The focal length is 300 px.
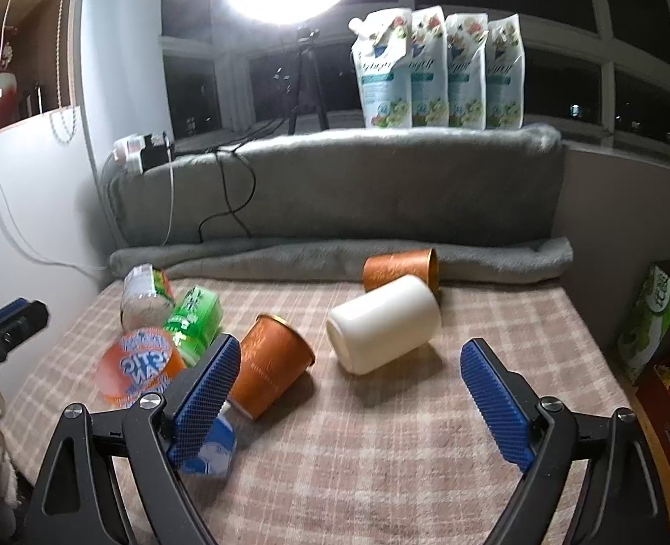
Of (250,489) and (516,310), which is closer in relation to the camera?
(250,489)

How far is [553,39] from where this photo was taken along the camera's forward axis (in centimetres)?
65.9

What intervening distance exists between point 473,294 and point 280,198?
0.299m

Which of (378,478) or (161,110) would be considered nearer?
(378,478)

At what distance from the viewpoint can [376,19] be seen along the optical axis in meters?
0.363

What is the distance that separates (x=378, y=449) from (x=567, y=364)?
0.685 feet

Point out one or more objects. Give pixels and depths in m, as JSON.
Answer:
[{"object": "checked cloth", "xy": [395, 462], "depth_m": 0.198}, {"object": "grey cushion", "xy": [335, 181], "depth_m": 0.401}, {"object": "rolled grey blanket", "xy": [346, 255], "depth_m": 0.413}, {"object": "copper cup", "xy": [272, 364], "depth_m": 0.244}, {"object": "white cup", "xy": [384, 323], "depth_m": 0.258}]

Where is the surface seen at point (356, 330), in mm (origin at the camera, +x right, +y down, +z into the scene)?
(18, 49, 253)

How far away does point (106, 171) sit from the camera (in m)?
0.502

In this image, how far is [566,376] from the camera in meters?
0.222

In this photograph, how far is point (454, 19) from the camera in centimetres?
34.5

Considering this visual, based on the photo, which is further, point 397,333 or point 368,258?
point 368,258

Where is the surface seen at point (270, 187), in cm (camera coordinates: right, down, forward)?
(-9.4, -12.3, 42.3)

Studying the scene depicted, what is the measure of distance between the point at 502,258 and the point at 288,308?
0.288 m

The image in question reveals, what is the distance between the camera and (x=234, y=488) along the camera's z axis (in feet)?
0.614

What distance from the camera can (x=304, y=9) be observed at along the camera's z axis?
0.348 meters

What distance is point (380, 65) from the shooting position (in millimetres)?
405

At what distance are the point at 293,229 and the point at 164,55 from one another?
2.482 feet
